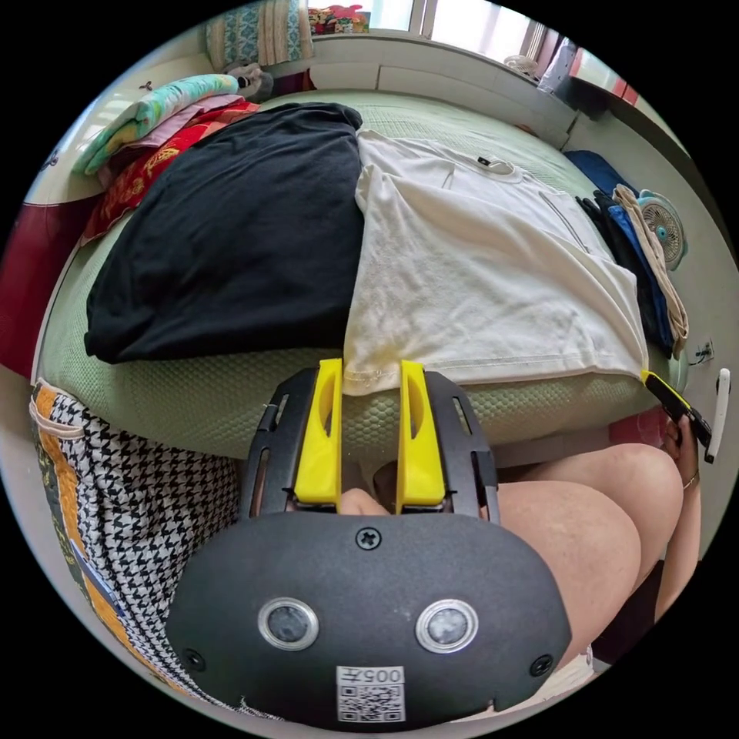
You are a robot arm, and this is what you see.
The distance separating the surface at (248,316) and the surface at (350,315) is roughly 7.7 centimetres.
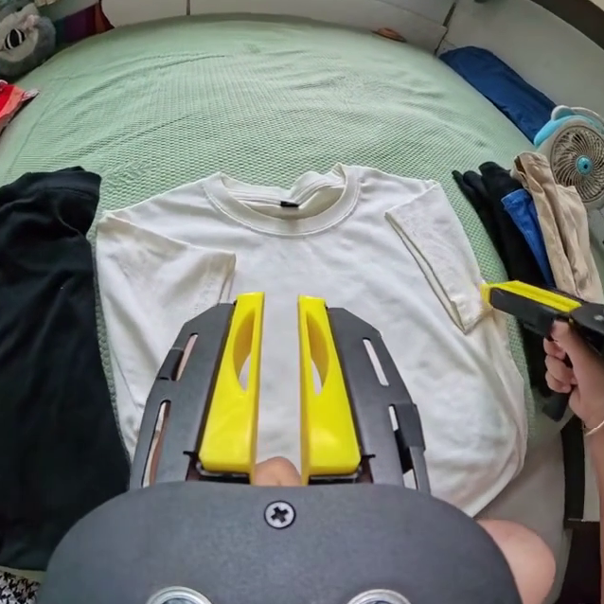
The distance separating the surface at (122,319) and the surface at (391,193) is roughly 37.9 centimetres.
